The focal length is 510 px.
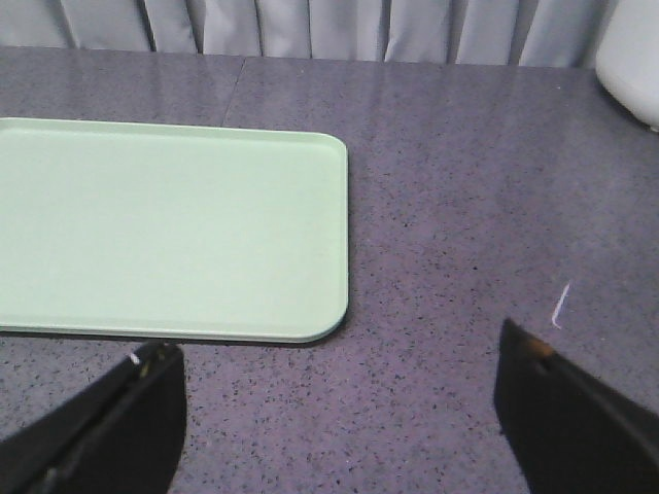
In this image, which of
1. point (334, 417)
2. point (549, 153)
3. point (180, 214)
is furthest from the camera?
point (549, 153)

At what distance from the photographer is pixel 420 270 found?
15.39 inches

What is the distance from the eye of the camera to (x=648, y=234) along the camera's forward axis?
0.433m

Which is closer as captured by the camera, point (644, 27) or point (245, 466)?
point (245, 466)

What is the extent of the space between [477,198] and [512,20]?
33.0cm

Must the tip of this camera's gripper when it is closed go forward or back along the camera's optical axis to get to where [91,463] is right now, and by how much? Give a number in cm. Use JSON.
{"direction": "back", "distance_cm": 4.0}

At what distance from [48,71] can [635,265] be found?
0.660m

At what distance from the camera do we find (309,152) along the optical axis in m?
0.506

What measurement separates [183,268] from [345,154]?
196 millimetres

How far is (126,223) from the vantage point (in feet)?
1.356

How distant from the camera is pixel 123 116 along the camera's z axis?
549 mm

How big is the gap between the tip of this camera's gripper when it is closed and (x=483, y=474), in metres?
0.203

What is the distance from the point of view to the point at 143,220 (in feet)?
1.370

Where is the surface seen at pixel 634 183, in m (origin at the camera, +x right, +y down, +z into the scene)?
(0.295, -0.049, 0.490)

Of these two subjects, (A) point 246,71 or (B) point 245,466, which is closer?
(B) point 245,466

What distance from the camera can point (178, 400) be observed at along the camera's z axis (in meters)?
0.113

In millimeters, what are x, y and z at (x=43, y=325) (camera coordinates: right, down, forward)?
(-182, 58, 329)

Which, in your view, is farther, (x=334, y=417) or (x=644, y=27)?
(x=644, y=27)

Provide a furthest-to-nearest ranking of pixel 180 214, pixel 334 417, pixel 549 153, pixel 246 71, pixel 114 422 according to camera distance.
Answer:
1. pixel 246 71
2. pixel 549 153
3. pixel 180 214
4. pixel 334 417
5. pixel 114 422

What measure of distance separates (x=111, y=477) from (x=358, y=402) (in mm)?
235

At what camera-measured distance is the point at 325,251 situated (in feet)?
1.307

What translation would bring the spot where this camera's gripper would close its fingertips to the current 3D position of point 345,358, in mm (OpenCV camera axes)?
(9, 48, 211)

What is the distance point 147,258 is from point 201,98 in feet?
0.884

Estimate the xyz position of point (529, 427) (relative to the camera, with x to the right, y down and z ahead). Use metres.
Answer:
(0.039, 0.037, 0.099)

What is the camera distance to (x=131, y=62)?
652 millimetres

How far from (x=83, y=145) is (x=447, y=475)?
43.2cm

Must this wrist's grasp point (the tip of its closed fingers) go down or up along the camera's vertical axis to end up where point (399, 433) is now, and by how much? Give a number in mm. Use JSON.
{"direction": "down", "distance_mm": 81}
